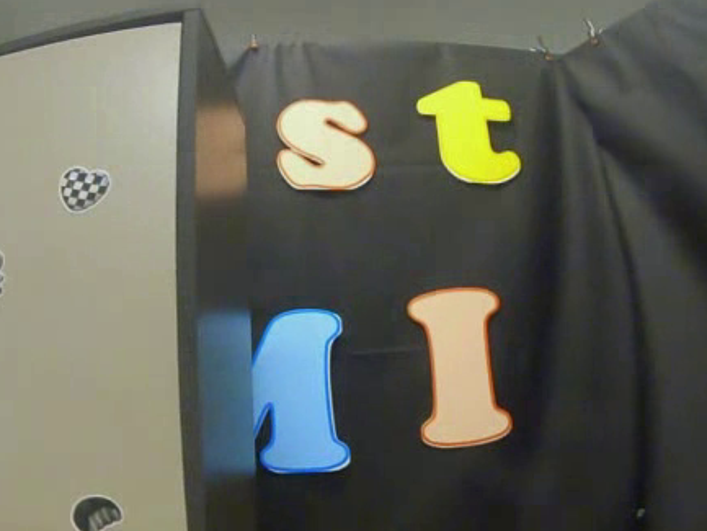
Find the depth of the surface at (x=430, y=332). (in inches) Around 37.3 in.
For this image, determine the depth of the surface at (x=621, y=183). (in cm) Roughly 96.3 cm from the viewpoint.
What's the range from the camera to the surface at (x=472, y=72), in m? Around 1.194 m.
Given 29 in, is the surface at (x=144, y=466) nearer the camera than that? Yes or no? Yes.
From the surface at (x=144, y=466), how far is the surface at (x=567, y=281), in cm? About 84.4 cm.
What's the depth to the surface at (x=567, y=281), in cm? Maybe 96.1 cm.
